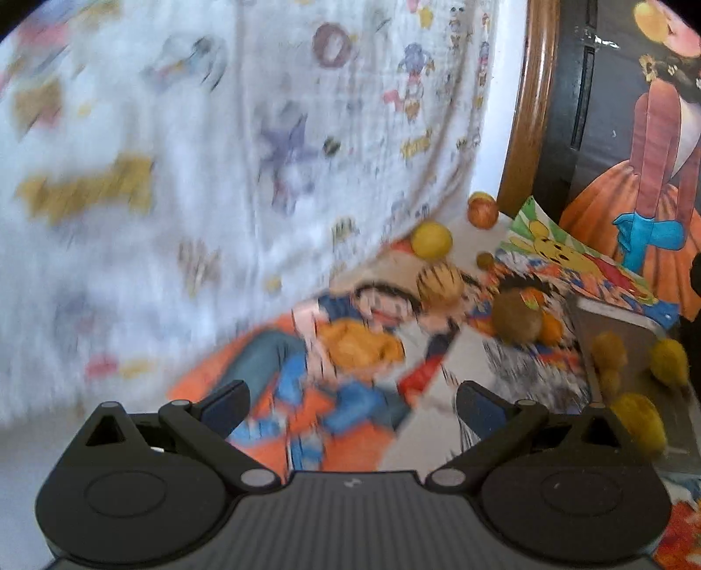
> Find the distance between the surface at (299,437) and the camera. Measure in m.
~0.201 m
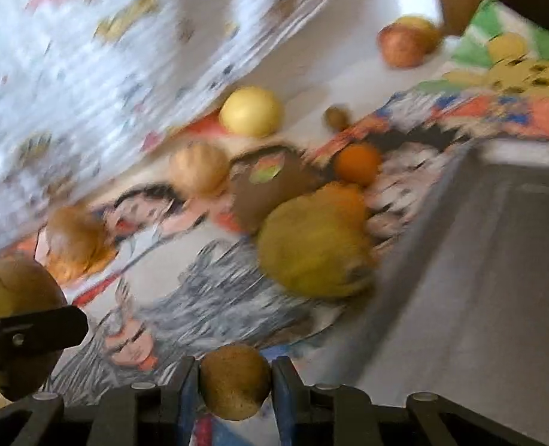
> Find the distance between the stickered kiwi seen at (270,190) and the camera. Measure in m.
~0.280 m
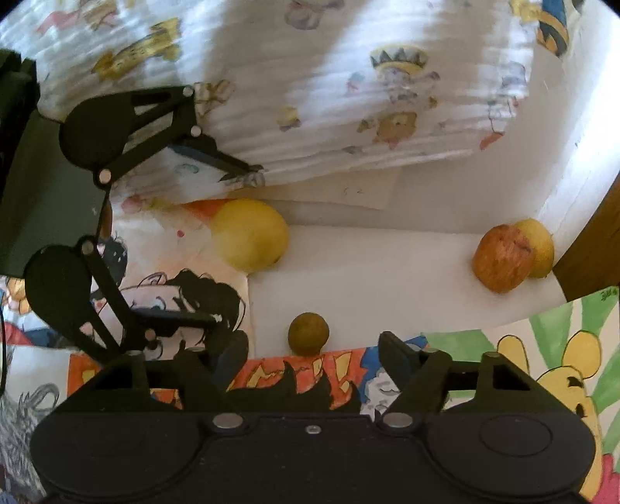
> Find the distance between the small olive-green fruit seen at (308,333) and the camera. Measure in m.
~0.179 m
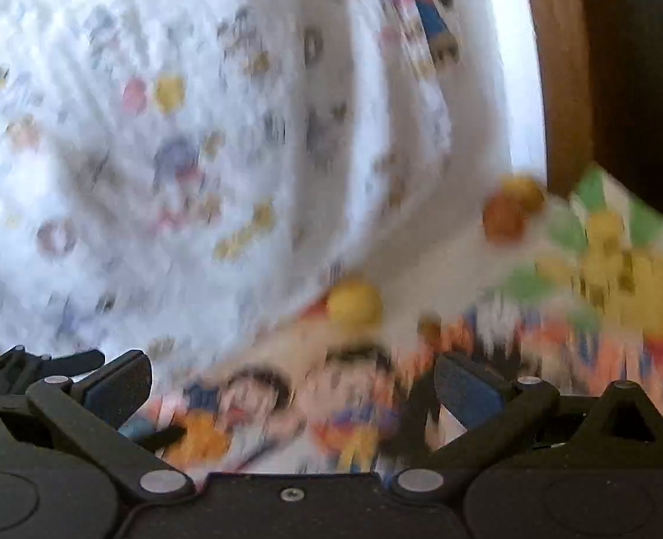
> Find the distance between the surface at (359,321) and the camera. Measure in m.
~0.486 m
